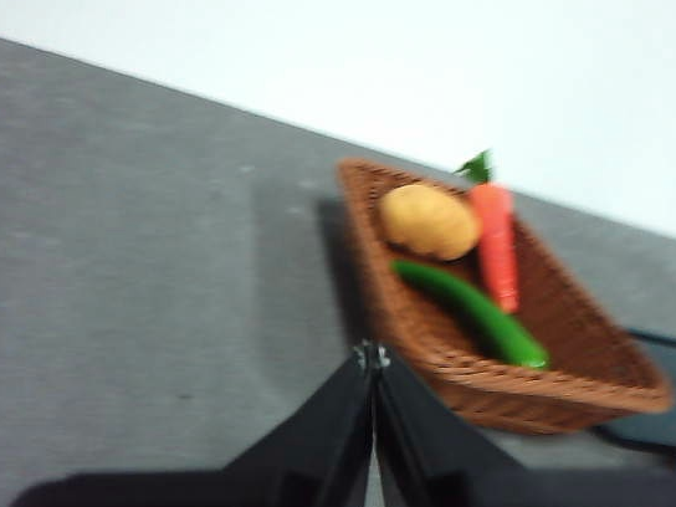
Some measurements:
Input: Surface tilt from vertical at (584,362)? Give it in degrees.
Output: 25°
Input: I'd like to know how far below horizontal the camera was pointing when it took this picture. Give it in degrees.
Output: 27°
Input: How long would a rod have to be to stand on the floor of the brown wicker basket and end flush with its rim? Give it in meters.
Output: 0.052 m
